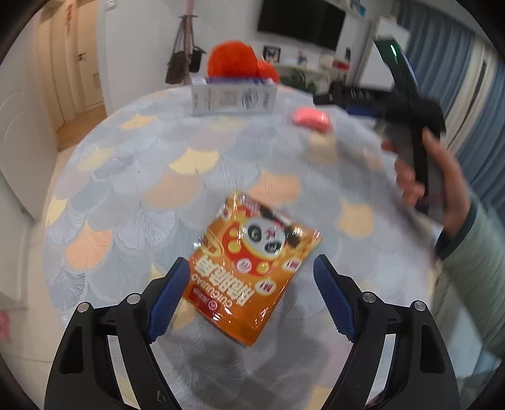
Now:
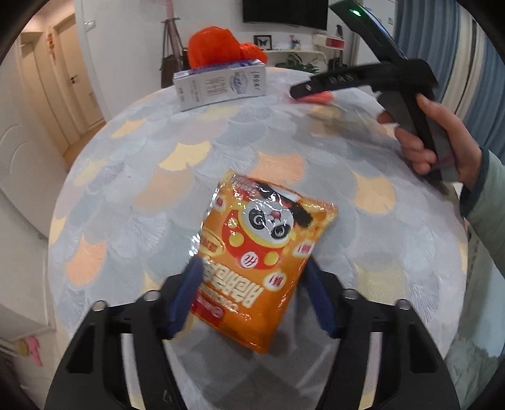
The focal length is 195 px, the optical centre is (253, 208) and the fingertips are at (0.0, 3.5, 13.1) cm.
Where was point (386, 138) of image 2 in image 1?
[377, 169]
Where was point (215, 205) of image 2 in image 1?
[221, 214]
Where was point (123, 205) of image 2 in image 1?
[132, 198]
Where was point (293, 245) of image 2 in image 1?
[283, 260]
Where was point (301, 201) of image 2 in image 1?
[292, 226]
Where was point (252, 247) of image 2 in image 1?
[248, 256]
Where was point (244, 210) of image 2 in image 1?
[245, 224]
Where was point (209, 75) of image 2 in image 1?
[225, 87]
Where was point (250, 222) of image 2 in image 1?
[248, 235]
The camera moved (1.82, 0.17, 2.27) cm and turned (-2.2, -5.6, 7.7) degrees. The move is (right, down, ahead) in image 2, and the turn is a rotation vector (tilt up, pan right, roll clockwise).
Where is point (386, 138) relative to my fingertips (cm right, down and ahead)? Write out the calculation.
Match in image 1: (377, 169)
Lens distortion: too large to triangulate
Depth by eye ~ 20.3 cm
Right of the camera ~ 17.8 cm
Down from the camera ~ -9.3 cm
Offset = (right, down, depth) - fingertips = (17.8, -9.3, 20.3) - (0.0, 3.5, 13.1) = (17.8, -12.8, 7.2) cm
Between the fingers? no
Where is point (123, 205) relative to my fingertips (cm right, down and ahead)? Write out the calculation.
Match in image 1: (132, 198)
Lens distortion: too large to triangulate
Depth by eye ~ 15.4 cm
Right of the camera ~ -12.2 cm
Down from the camera ~ -0.3 cm
Offset = (right, down, depth) - fingertips = (-12.2, -0.3, 15.4) - (0.0, 3.5, 13.1) = (-12.2, -3.8, 2.3) cm
Between the fingers? no
